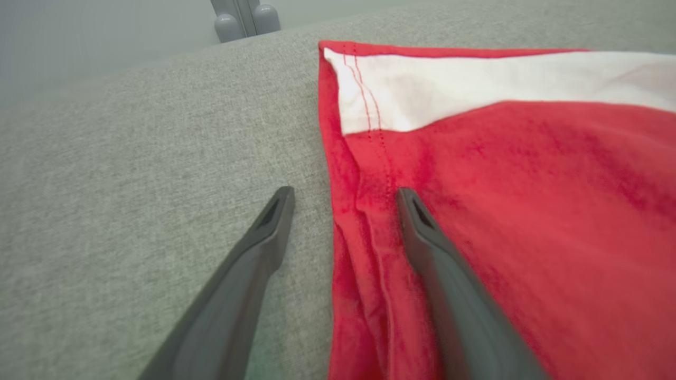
I'd like the distance from the camera to the point at (x=234, y=208). [cm]

I'd estimate 9.6 cm.

Any idea how far the point at (x=382, y=331) is from the point at (x=531, y=210) (cm)?

I'd say 6.8 cm.

Is the point at (x=213, y=284) more in the foreground than the point at (x=184, y=31)?

Yes

camera to the point at (x=531, y=210) distance pls
[cm]

It's about 9.1 cm away.

Give me the depth of the point at (x=382, y=331). [cm]

It's roughly 7.4 cm from the lens.

Please estimate how far the point at (x=379, y=278) lies from the point at (x=184, y=31). [cm]

My estimate is 49.2 cm.

What's the camera's distance to the point at (x=379, y=278) (cm)?

Its depth is about 8.1 cm.

